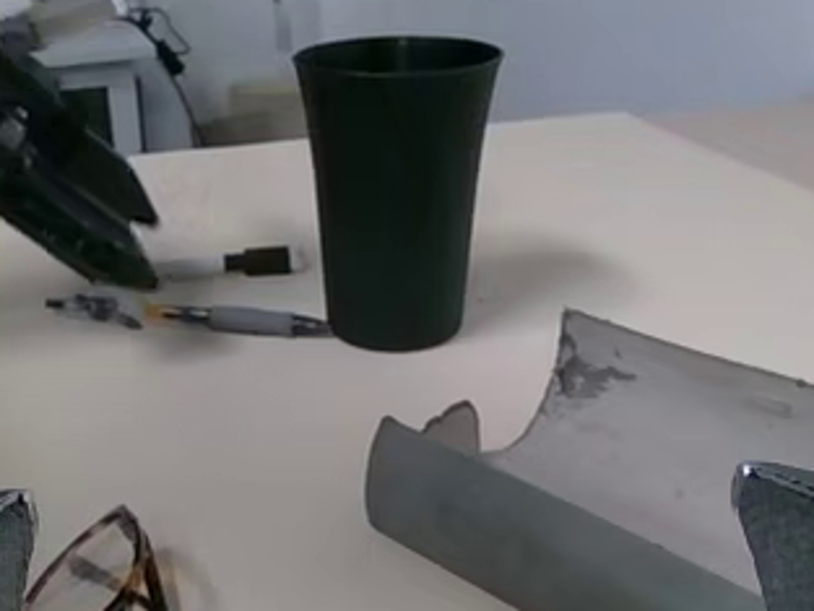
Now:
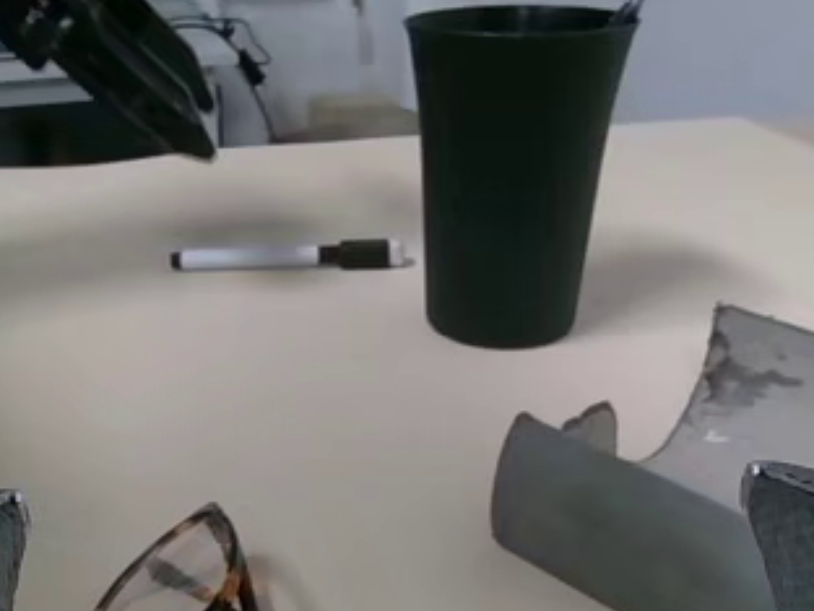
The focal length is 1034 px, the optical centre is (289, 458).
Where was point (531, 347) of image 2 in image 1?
[421, 349]
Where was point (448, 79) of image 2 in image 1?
[333, 115]
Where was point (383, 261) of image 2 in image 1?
[284, 267]
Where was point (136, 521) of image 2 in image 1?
[56, 524]
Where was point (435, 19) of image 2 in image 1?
[322, 54]
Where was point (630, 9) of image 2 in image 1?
[487, 44]
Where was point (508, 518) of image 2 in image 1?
[379, 506]
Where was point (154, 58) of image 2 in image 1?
moved
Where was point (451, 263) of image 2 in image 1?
[339, 275]
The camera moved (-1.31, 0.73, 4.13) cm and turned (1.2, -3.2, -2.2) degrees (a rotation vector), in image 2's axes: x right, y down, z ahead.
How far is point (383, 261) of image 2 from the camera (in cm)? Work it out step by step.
Same point in image 1: (284, 267)
Lens distortion: small
Without the rotation = (284, 267) rotated by (-1.2, 3.2, 2.2) degrees = (349, 290)
Shift in x = 349 - 383 = -34 px
Pixels from centre = 349 - 289 = 60 px
Depth = (focal length * move right - pixels from centre * move ahead) / shift = (1034 * (-1.31) - 60 * 4.13) / (-34) = (-1354.54 - 247.8) / (-34) = -1602.34 / (-34) = 47.1 cm
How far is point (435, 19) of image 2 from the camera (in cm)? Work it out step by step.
Same point in image 1: (322, 54)
Lens distortion: small
Without the rotation = (322, 54) rotated by (-1.2, 3.2, 2.2) degrees = (395, 80)
Shift in y = 80 - 19 = 61 px
Pixels from centre = 80 - 458 = -378 px
Depth = (focal length * move down - pixels from centre * move ahead) / shift = (1034 * 0.73 - (-378) * 4.13) / 61 = (754.82 - (-1561.14)) / 61 = 2315.96 / 61 = 38.0 cm
